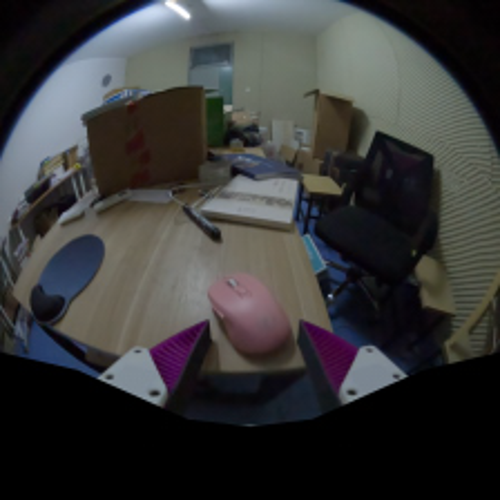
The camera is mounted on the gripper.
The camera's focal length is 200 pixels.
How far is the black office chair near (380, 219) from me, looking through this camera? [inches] Close to 37.0 in.
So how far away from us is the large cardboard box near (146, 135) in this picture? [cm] Approximately 45.0 cm.
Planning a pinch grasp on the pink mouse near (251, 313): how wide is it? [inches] I'd say 2.3 in.
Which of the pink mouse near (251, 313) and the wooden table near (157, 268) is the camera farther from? The wooden table is the farther one.
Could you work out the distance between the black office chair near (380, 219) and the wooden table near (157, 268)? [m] That's roughly 1.135 m.
